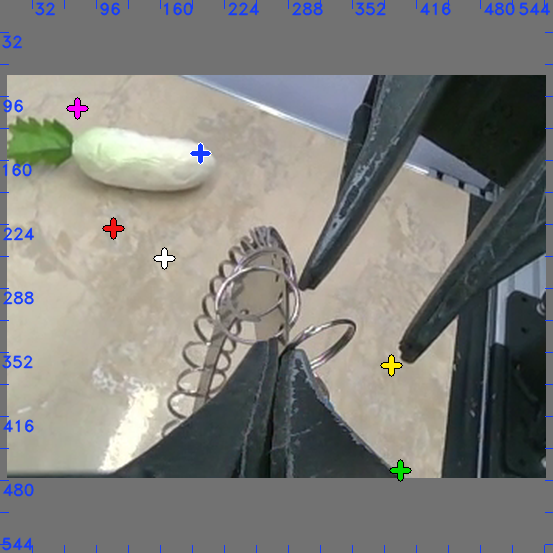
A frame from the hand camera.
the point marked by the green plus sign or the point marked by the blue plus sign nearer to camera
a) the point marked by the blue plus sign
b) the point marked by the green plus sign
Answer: b
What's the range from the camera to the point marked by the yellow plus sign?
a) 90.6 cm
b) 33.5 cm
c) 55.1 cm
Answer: c
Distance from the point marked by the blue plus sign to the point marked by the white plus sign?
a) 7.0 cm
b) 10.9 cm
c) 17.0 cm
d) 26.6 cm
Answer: b
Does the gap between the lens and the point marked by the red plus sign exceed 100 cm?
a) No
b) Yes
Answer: a
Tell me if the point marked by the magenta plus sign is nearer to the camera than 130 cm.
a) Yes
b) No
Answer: a
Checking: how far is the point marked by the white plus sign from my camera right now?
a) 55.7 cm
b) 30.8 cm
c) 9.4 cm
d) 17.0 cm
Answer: a
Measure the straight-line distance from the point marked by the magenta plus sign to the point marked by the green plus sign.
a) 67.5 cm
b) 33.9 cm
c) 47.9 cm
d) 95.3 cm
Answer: c
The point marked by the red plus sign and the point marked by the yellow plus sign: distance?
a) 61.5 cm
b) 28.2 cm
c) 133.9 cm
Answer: b
